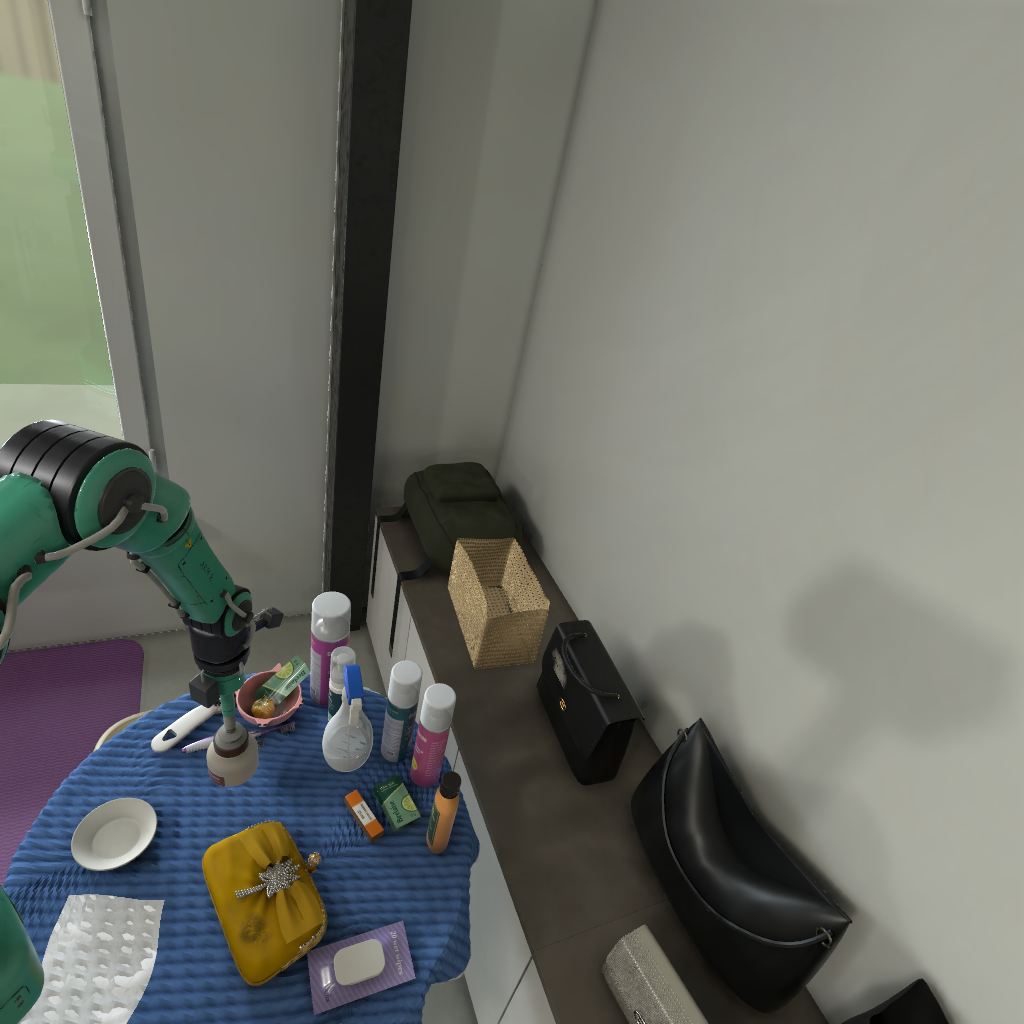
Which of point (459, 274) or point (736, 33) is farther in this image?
point (459, 274)

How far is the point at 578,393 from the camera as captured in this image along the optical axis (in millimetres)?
1629

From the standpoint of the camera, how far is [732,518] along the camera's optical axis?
1.159 meters

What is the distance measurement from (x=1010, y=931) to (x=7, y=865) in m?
1.879

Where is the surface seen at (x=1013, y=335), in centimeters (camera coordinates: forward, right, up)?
(73.2, 57.7, 20.3)

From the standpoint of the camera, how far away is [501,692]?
4.760ft

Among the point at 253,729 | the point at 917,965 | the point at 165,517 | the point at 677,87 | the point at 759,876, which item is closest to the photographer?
the point at 165,517

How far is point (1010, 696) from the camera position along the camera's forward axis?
2.490 ft

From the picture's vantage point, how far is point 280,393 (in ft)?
5.611

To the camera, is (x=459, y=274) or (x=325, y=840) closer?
(x=325, y=840)

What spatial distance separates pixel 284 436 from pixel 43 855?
1.124m

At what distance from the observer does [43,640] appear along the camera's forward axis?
189.2cm

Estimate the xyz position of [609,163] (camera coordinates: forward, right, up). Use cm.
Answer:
(143.9, 22.1, 78.9)

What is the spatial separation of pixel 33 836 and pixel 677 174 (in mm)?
1555

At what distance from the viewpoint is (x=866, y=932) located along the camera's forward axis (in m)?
0.960

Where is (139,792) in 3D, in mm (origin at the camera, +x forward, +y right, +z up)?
(1013, -594, -447)

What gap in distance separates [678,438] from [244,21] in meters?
1.180

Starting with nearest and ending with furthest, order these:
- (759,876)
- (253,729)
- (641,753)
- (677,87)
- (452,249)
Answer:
1. (759,876)
2. (253,729)
3. (677,87)
4. (641,753)
5. (452,249)

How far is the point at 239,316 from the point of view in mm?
1558

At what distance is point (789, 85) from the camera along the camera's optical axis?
98.7cm

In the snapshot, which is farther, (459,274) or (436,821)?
(459,274)

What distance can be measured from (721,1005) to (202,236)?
1797mm

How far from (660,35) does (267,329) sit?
108.4 cm
